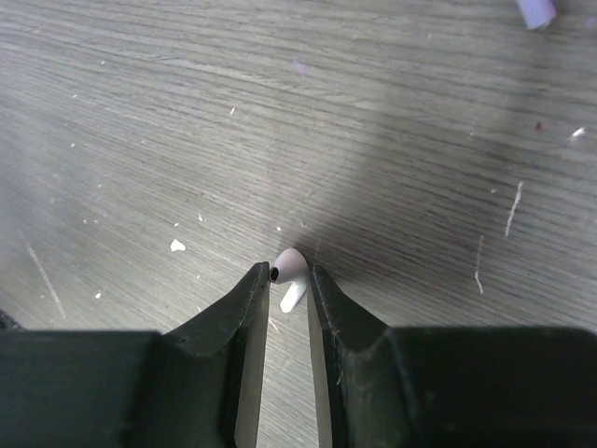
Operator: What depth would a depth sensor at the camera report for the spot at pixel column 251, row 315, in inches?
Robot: Maybe 3.7 inches.
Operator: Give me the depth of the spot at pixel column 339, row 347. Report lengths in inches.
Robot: 2.6 inches, roughly.
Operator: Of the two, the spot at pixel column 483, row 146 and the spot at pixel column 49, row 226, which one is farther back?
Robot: The spot at pixel column 49, row 226.
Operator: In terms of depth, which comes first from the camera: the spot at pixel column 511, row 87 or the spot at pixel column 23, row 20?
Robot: I'd say the spot at pixel column 511, row 87.
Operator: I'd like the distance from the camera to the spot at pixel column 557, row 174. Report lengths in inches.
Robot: Roughly 3.9 inches from the viewpoint.
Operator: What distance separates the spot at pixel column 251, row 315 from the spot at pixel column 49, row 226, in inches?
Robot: 9.2 inches or so.
